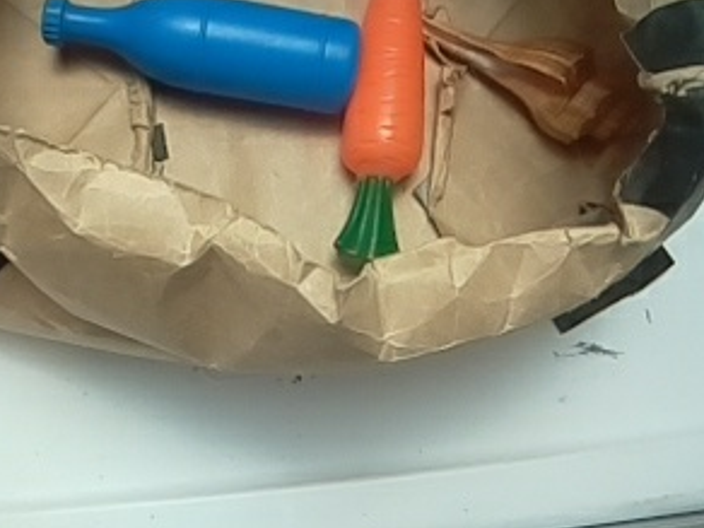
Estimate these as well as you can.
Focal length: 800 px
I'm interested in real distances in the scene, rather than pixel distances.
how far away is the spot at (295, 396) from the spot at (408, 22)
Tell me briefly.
Straight line: 17.0 cm.
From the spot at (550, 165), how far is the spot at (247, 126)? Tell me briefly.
Around 13.3 cm.
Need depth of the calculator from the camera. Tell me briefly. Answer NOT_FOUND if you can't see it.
NOT_FOUND
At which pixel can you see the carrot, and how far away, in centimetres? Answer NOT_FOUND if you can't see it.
(384, 73), 34.9 cm
